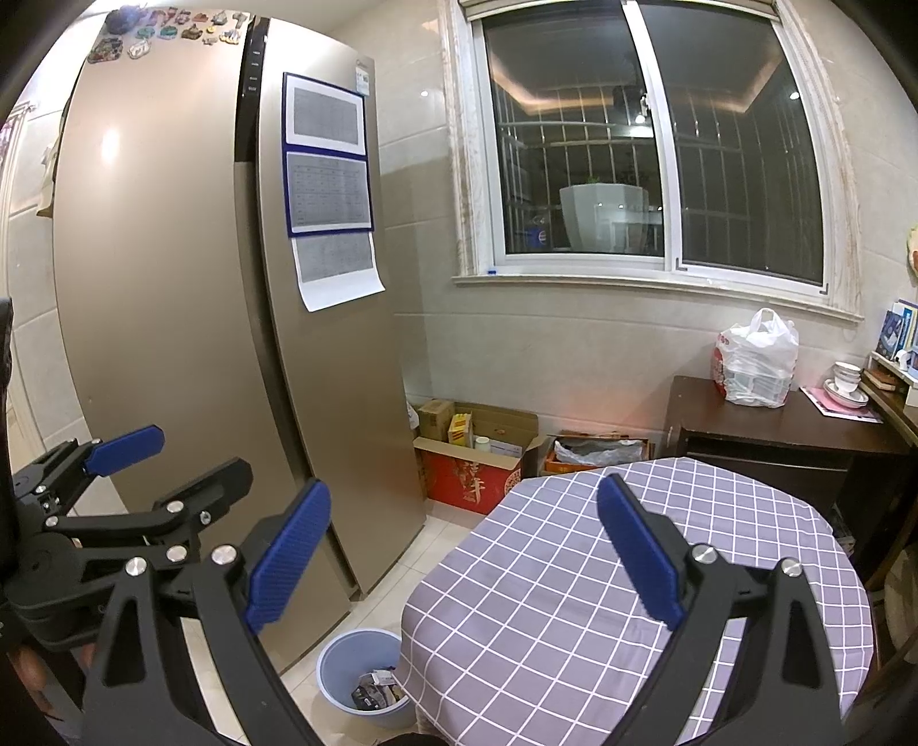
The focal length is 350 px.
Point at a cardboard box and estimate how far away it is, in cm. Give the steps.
Position in the image: (435, 415)
Edges: (429, 438), (438, 399)
Span in the image = √((438 - 429)² + (438 - 399)²) = 40 px
Real span ≈ 15.9 cm
Distance from the camera = focal length × real span / span in the image = 350 × 15.9 / 40 = 139.1 cm
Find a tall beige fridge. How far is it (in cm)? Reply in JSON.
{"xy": [189, 327], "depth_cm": 49.7}
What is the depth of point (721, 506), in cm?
39.2
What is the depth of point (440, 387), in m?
1.560
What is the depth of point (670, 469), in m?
0.497
